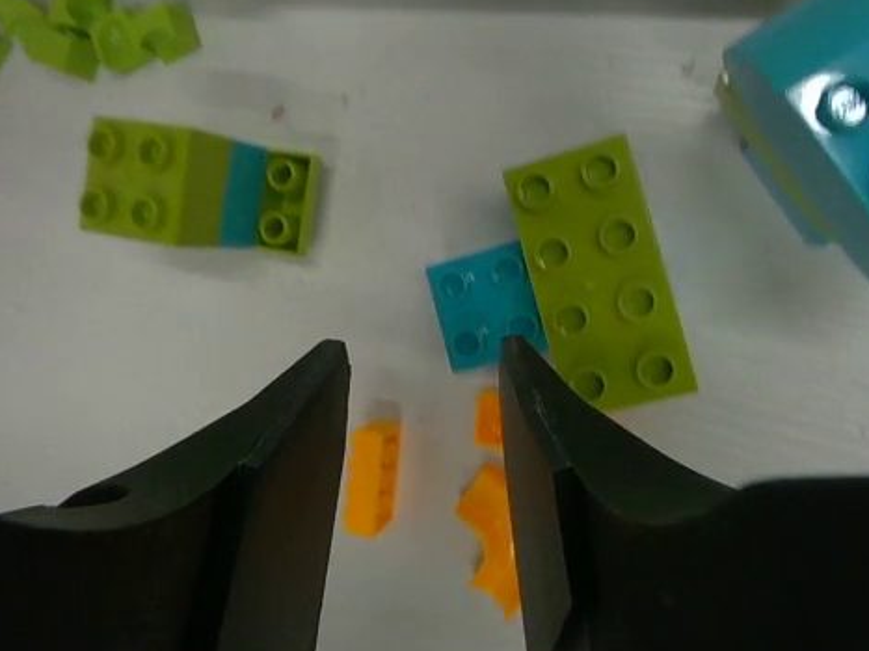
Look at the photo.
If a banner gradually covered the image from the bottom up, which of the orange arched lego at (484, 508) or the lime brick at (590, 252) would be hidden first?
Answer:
the orange arched lego
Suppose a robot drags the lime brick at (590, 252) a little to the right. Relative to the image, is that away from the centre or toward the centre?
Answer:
away from the centre
